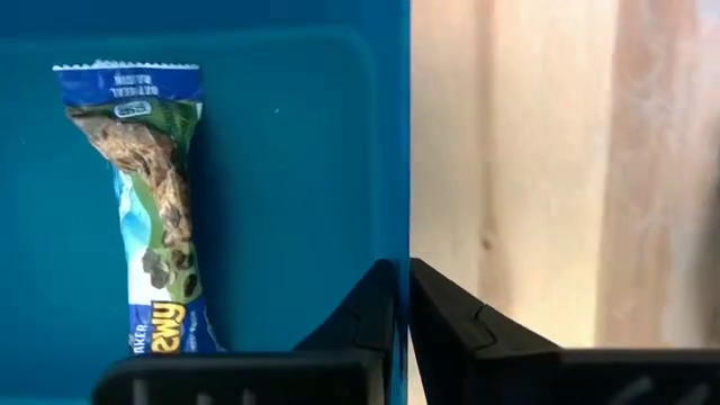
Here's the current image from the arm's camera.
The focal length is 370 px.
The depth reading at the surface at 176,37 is 5 inches.
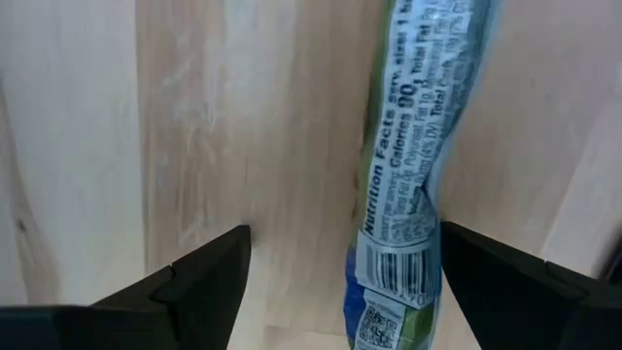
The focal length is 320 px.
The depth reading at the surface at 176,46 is 4 inches.
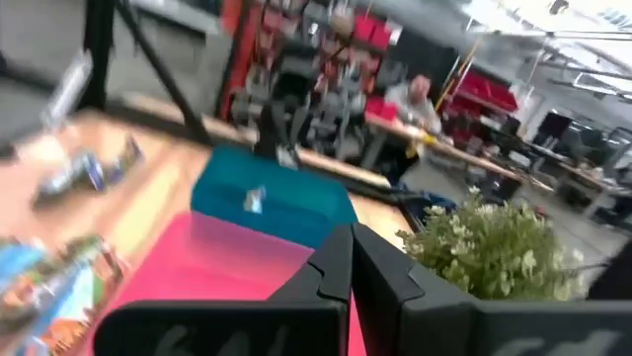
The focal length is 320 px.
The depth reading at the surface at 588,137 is 157 inches.
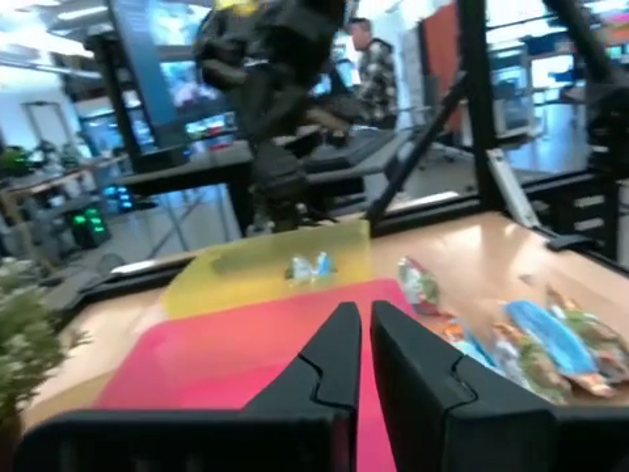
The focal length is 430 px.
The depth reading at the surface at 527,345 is 13 inches.
